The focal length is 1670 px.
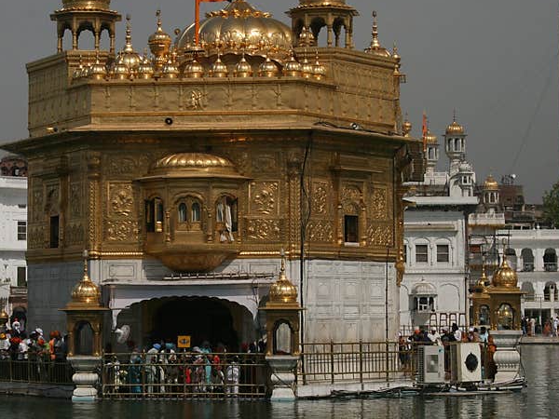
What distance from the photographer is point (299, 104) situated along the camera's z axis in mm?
38474

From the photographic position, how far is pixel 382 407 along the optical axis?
113ft

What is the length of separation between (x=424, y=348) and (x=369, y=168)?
16.8 ft

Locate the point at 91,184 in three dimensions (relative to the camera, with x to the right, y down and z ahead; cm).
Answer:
(-437, -57, 3879)

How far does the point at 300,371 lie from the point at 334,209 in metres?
4.39

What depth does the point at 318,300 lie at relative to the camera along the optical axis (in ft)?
127

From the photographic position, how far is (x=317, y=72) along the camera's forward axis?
3910cm

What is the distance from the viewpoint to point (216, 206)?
37851 mm

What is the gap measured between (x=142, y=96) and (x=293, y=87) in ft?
11.7

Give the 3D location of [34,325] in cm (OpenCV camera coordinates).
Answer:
(-607, 287, 4122)

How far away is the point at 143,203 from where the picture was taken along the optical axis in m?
38.6

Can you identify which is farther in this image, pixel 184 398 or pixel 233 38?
pixel 233 38

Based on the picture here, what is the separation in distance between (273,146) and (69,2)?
24.5 ft

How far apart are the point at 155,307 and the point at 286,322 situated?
207 inches

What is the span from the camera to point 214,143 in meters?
38.6

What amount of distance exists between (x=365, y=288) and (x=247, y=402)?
6.39 m

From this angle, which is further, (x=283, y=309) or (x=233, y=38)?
(x=233, y=38)

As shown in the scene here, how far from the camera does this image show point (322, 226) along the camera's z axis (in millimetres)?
38868

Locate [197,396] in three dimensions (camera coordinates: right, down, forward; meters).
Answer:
(-1.74, 3.94, 35.23)

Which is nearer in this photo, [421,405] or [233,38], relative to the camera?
[421,405]

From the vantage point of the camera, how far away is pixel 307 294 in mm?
38595
